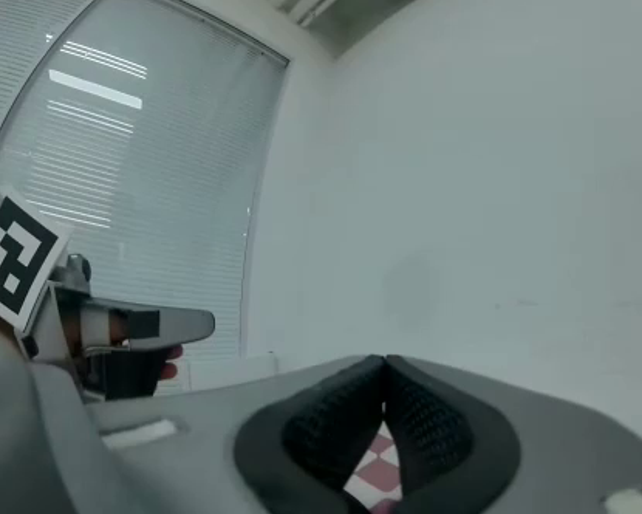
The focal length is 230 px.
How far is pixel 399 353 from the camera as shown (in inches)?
25.47

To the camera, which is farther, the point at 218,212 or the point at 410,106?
the point at 218,212

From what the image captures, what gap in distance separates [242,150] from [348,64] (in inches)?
31.48

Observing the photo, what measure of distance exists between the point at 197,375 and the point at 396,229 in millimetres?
838

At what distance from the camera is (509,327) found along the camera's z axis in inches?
15.85

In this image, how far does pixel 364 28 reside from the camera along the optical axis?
1061 millimetres

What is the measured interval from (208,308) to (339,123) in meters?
0.993

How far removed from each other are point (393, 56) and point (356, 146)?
1.560 feet

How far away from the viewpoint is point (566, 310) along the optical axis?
304mm

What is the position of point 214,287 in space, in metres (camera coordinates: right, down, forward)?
(-0.404, 0.114, 0.893)

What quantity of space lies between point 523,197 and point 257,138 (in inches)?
41.60

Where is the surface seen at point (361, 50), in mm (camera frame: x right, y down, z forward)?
(156, -1152, 1027)

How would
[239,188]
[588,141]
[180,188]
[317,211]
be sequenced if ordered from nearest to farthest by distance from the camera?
1. [588,141]
2. [180,188]
3. [239,188]
4. [317,211]

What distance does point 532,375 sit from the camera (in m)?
0.343

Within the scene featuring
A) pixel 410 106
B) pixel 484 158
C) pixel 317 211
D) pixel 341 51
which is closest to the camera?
pixel 484 158

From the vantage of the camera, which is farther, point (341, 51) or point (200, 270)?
point (341, 51)

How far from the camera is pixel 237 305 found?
0.936 m

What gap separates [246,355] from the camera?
0.918 m

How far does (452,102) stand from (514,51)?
0.263 metres

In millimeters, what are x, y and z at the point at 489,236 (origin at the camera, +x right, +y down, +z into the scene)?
(399, -47, 461)

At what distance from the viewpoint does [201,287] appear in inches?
34.11

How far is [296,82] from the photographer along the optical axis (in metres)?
1.107

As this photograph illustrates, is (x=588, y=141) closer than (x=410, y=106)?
Yes
